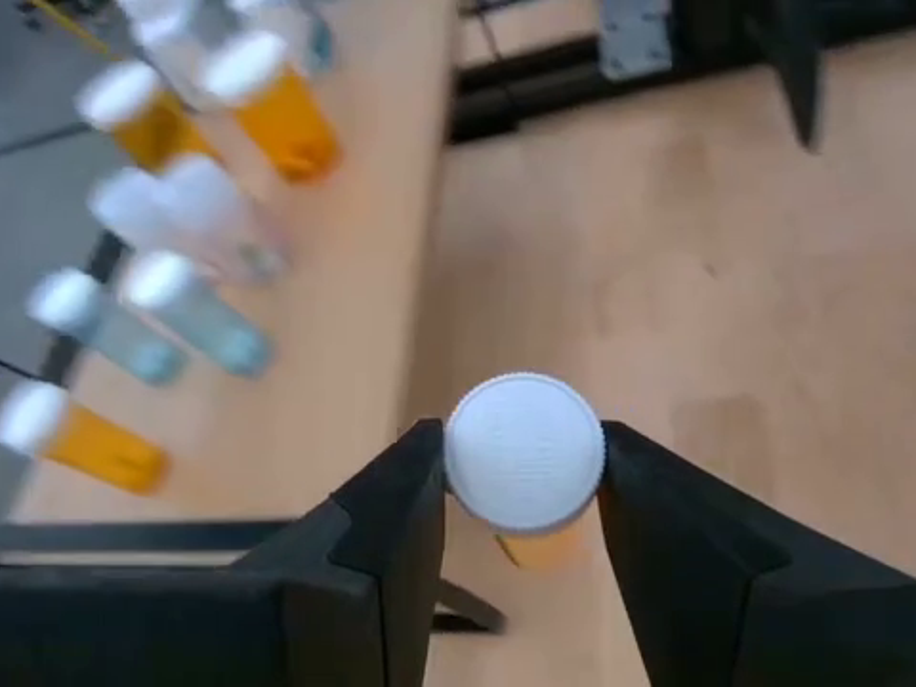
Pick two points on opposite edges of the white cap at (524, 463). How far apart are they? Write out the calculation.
Real size: about 2.5 cm
Edges: (524, 373), (524, 533)
Apparent size = 533 - 373 = 160 px
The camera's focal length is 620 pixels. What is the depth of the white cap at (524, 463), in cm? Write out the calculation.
Depth = focal length * real size / apparent size = 620 * 2.5 / 160 = 9.7 cm
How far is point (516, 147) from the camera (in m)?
0.52
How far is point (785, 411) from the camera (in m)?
0.34
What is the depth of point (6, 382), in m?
2.02
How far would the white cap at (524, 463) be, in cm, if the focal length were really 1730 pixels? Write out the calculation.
Depth = focal length * real size / apparent size = 1730 * 2.5 / 160 = 27.0 cm
